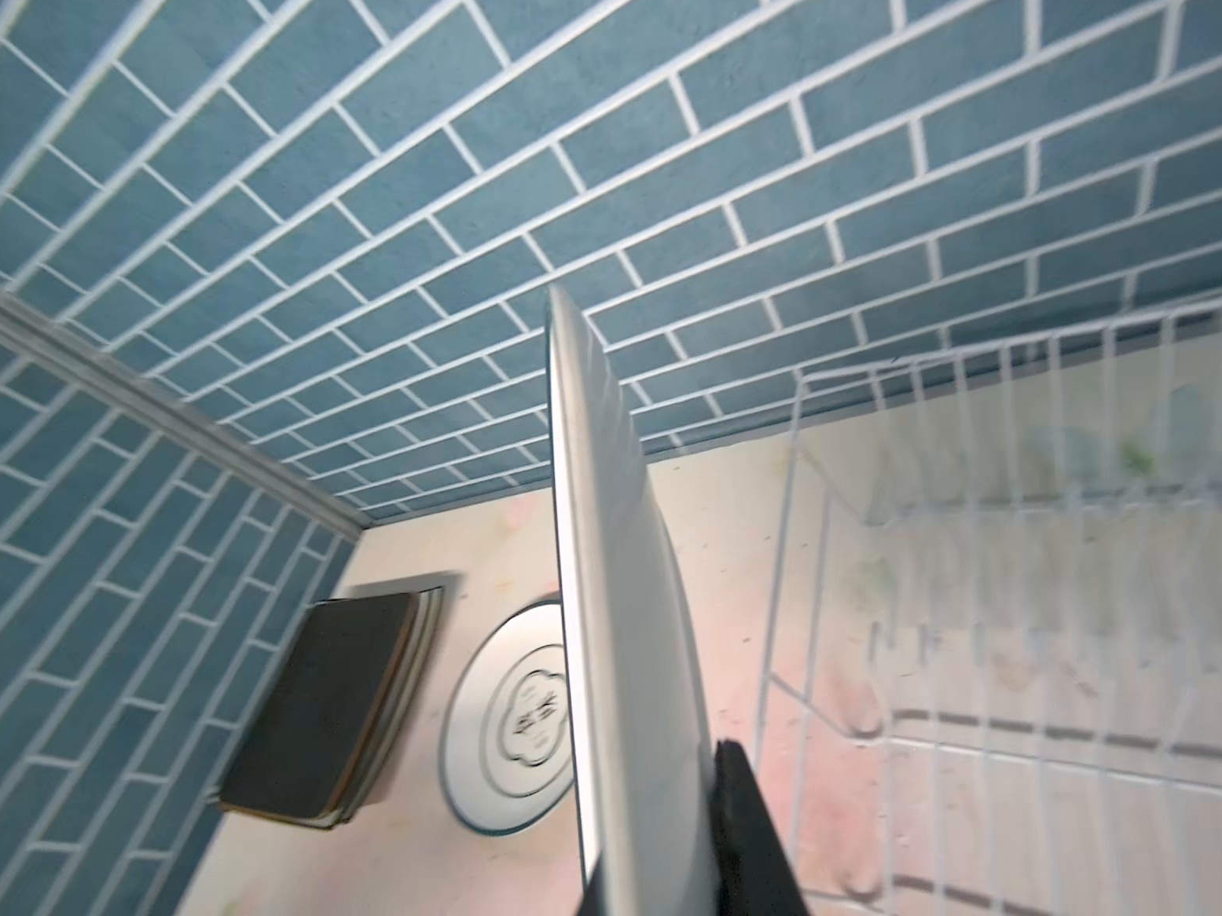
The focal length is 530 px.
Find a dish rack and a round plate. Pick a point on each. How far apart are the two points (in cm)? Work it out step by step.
Dish rack: at (1091, 675), depth: about 31.0 cm
Round plate: at (505, 741), depth: about 48.0 cm
Offset across the image: about 41.7 cm
Depth offset = 48.0 - 31.0 = 17.0 cm
Distance = sqrt(offset across the image^2 + depth offset^2) = sqrt(41.7^2 + 17.0^2) = 45.0 cm
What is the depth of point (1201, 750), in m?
0.272
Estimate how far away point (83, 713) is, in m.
0.556
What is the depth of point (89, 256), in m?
0.494
